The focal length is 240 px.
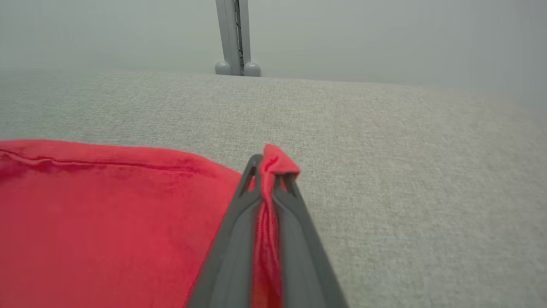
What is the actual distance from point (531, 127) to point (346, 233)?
235mm

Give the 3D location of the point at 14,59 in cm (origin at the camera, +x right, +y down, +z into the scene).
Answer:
(-72.1, -26.2, 59.5)

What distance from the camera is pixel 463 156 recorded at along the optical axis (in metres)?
0.182

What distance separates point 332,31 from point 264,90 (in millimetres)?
314

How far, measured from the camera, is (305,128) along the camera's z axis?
0.199 m

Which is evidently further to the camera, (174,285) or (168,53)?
(168,53)

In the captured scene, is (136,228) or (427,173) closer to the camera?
(136,228)

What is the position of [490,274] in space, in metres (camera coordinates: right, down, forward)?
(0.115, 0.064, 0.121)

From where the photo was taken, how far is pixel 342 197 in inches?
5.89

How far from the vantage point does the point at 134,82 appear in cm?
25.7

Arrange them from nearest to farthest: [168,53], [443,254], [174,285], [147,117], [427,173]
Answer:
[174,285] < [443,254] < [427,173] < [147,117] < [168,53]

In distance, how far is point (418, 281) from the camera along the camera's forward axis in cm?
11.8

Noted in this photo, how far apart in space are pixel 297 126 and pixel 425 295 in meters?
0.138

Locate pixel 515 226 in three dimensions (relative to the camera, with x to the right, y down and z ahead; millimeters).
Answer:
(150, 45, 141)

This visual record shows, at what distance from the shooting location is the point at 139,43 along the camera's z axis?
52.9 centimetres

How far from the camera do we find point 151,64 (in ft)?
1.860

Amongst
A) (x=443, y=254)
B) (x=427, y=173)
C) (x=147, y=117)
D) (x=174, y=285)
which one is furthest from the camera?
(x=147, y=117)

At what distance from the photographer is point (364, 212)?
14.3 centimetres

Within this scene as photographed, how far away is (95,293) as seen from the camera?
103 mm

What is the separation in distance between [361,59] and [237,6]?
283 millimetres

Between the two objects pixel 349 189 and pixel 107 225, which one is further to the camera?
pixel 349 189

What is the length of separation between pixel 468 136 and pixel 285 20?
1.301ft

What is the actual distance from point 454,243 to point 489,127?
0.145 m
